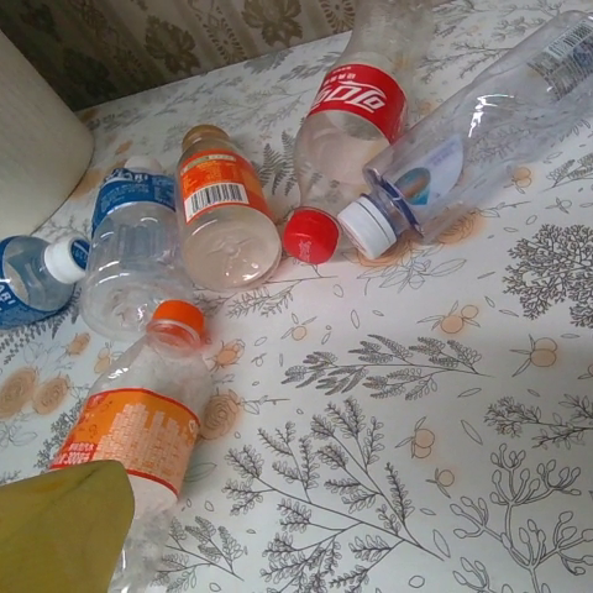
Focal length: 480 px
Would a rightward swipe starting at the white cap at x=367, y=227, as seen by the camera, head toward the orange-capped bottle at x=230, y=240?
no
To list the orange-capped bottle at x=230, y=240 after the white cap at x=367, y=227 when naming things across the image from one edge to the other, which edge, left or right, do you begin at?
right
